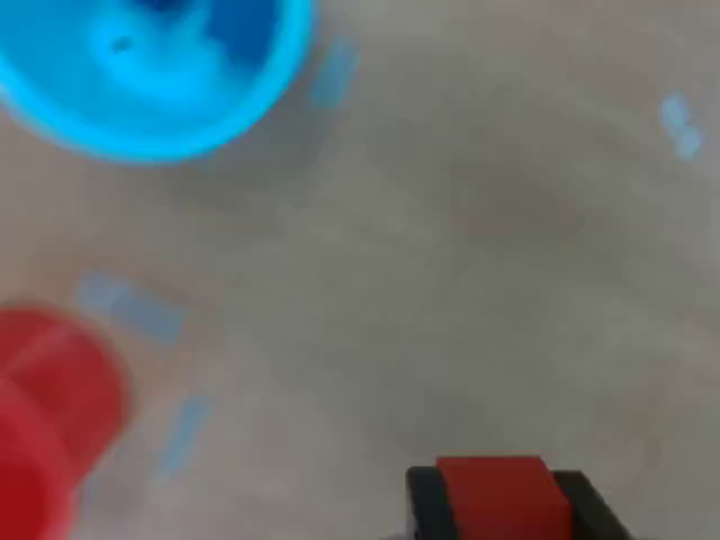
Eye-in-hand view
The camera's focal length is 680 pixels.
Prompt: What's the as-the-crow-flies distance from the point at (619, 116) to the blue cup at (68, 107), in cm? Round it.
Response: 19 cm.

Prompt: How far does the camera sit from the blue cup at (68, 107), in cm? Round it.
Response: 21 cm.

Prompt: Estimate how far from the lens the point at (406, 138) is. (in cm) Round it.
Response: 26 cm.

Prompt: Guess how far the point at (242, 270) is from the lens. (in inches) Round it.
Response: 11 in.

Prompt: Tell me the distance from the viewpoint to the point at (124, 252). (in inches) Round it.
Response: 11 in.

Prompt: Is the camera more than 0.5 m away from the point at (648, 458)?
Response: No.

